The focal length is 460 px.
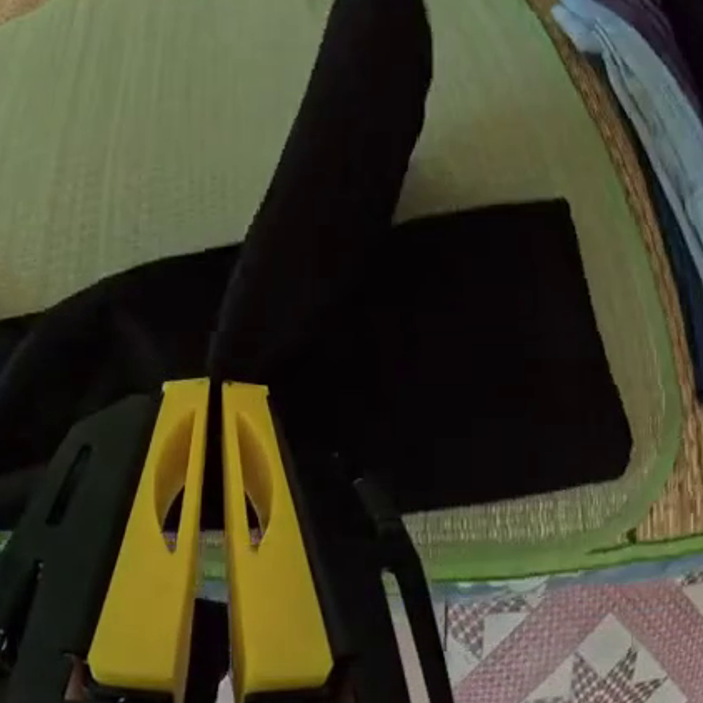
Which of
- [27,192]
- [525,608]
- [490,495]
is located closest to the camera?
[490,495]

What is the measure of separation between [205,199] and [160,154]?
83 millimetres

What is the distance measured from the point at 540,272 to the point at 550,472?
0.489ft

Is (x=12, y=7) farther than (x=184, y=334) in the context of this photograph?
Yes

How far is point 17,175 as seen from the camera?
43.9 cm

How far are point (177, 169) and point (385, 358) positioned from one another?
273 millimetres

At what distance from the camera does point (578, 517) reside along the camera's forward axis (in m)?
0.328

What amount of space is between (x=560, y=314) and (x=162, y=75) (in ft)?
1.540

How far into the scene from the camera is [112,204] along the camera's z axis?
0.414 metres

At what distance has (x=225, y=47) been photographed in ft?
1.490

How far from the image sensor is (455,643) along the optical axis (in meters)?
0.893

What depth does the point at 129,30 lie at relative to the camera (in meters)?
0.481

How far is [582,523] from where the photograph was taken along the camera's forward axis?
1.074ft

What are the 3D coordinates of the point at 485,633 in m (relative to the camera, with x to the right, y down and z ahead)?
(0.327, 0.586, 0.900)

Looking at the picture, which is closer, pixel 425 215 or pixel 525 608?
pixel 425 215

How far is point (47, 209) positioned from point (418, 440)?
0.444m

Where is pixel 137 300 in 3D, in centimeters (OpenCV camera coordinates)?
(-17.5, -4.6, 35.7)

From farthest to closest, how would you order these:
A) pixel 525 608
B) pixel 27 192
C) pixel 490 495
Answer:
1. pixel 525 608
2. pixel 27 192
3. pixel 490 495

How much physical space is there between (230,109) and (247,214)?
0.424 feet

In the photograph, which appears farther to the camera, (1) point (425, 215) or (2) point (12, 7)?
(2) point (12, 7)

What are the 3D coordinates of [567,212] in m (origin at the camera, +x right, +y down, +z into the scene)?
(0.186, -0.116, 0.378)

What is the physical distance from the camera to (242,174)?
1.343 feet

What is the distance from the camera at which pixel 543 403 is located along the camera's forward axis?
34.0 cm
